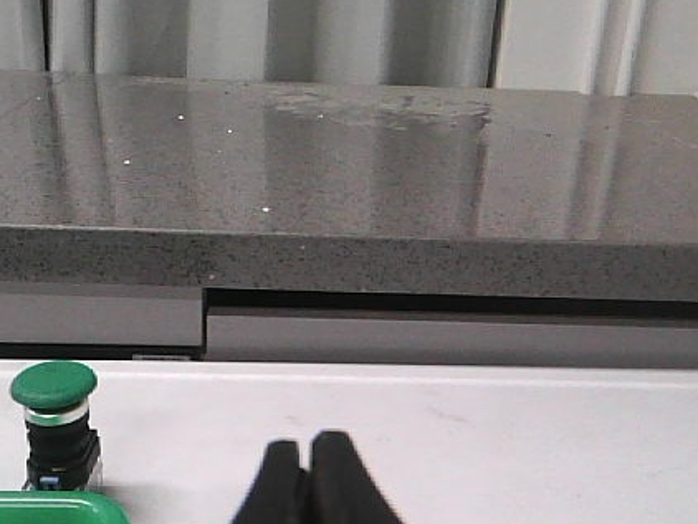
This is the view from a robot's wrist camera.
Query: the camera and the spot at <7, 304> more than 100 cm apart?
[A] Yes
[B] No
Result: [B] No
Query: From the camera, how far is the spot at <384, 276>?
[A] 18.5 cm
[B] 31.6 cm
[C] 53.9 cm
Result: [C] 53.9 cm
Query: Can you estimate how far the spot at <141, 237> is from the spot at <482, 219>?
[A] 16.2 cm
[B] 11.1 cm
[C] 7.6 cm
[D] 23.5 cm
Result: [D] 23.5 cm
Query: what is distance of the spot at <141, 237> to the camera
[A] 102.8 cm
[B] 51.5 cm
[C] 25.8 cm
[D] 12.9 cm
Result: [B] 51.5 cm
Query: Estimate depth: the spot at <143, 66>.
[A] 109.9 cm
[B] 53.6 cm
Result: [A] 109.9 cm
